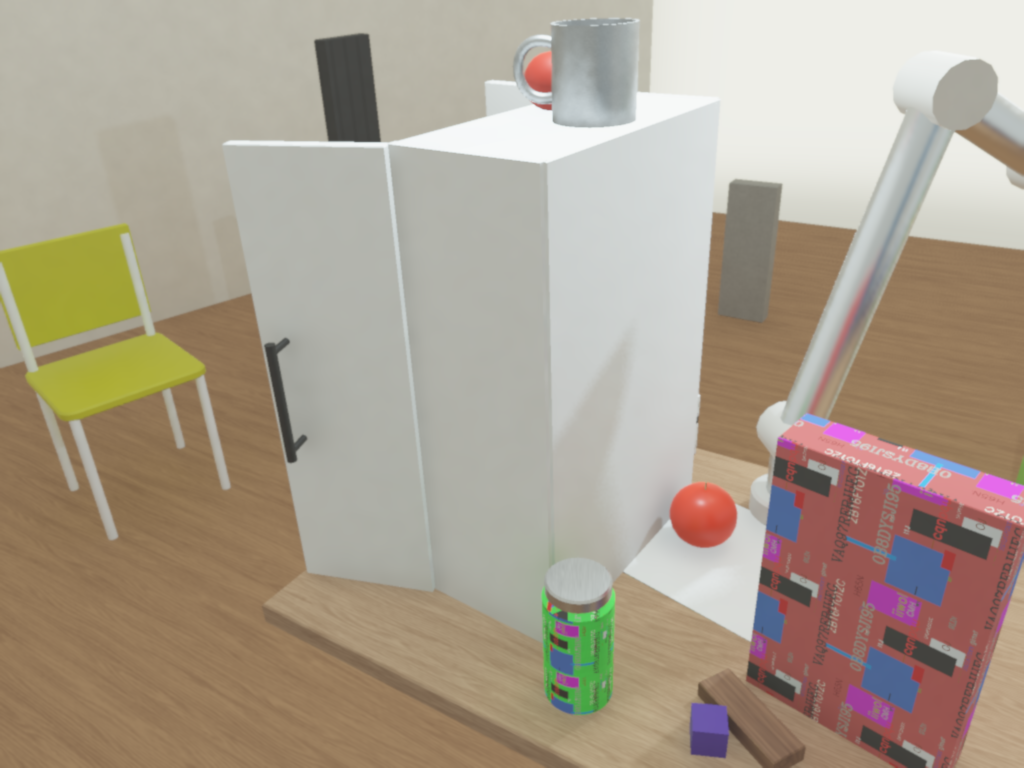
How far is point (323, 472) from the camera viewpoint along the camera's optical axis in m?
0.90

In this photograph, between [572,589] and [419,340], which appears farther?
[419,340]

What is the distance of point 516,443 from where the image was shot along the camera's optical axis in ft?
2.52

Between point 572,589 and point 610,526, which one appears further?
point 610,526

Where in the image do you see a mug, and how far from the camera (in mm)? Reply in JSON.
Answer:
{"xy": [587, 72], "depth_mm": 722}

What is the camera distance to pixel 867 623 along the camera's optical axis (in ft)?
2.26

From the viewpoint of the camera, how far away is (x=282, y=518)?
103.78 inches

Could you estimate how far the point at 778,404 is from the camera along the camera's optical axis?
101.4 centimetres

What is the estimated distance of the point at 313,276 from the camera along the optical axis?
0.79 meters

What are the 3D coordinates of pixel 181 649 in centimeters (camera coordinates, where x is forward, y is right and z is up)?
(214.6, -86.8, -69.7)

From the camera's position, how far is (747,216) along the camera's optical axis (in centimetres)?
366.7

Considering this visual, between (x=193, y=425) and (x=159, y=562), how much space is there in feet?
2.76

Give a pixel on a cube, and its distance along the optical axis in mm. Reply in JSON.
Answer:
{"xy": [708, 730], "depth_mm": 730}

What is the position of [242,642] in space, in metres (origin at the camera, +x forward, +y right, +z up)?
(2.160, -0.712, -0.683)

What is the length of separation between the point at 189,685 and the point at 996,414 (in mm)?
2857

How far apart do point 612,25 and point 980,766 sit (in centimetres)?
72.5

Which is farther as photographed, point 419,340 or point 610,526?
point 610,526

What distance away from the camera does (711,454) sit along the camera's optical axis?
3.877 ft

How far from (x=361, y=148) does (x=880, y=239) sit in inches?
21.54
